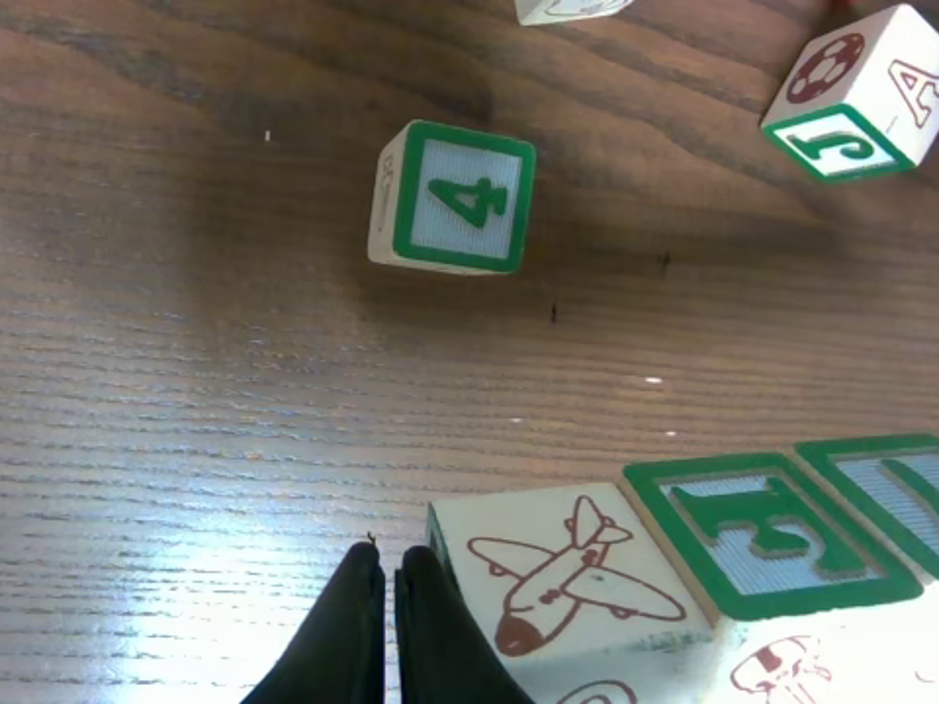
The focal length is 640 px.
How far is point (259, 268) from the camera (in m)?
0.16
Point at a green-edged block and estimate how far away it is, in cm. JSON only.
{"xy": [716, 497], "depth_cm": 9.4}
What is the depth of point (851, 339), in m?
0.20
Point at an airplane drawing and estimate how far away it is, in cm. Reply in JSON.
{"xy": [566, 583], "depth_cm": 8.4}
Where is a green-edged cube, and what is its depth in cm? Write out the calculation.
Location: (452, 198)
Edges: (442, 271), (462, 130)
Span in pixels = √((462 − 442)² + (271 − 130)²) = 142 px
Actual span ≈ 3.0 cm
Depth = focal length × actual span / span in pixels = 640 × 3.0 / 142 = 13.5 cm
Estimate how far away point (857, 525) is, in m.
0.09
